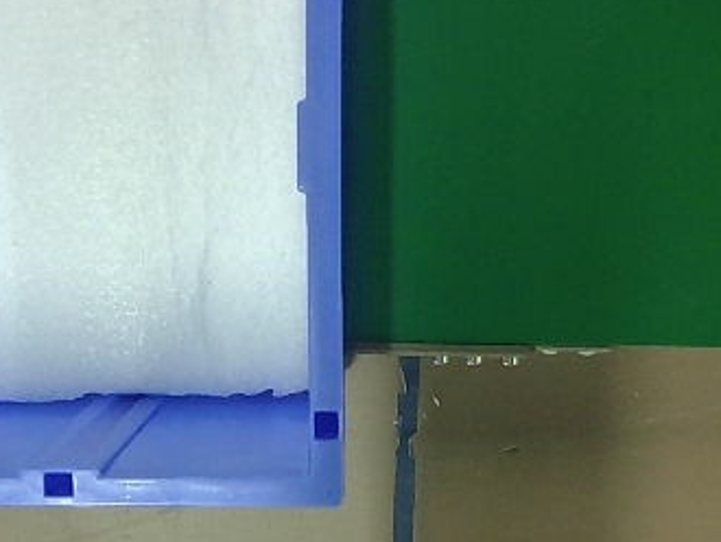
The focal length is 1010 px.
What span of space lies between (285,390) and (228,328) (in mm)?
37

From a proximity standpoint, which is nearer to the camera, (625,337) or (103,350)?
(625,337)

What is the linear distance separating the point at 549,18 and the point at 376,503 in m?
0.236

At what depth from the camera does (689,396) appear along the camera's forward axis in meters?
0.490

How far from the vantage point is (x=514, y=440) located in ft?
1.608

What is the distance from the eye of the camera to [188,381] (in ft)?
1.471

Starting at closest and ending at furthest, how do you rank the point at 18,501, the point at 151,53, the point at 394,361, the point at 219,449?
the point at 18,501 < the point at 219,449 < the point at 151,53 < the point at 394,361

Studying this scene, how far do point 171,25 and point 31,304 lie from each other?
0.136 meters

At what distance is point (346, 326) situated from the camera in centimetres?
41.0

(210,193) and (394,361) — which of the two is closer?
(210,193)

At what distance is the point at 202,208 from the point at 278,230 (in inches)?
1.37

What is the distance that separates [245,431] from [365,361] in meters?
0.093

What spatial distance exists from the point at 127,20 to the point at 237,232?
100 millimetres

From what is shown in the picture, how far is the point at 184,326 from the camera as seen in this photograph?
0.447 metres

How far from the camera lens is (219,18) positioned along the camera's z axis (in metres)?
0.438

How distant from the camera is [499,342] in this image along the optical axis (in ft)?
1.348

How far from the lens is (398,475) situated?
49.0 centimetres

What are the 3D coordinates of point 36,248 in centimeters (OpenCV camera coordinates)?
(-14.3, -1.0, 44.3)

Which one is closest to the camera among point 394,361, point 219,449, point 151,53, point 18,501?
point 18,501

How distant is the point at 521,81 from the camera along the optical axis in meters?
0.405

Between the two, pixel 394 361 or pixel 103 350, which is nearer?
pixel 103 350

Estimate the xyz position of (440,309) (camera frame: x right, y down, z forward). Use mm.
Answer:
(32, 16, 410)

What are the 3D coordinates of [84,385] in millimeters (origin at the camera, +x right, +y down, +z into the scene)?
(-125, 51, 448)
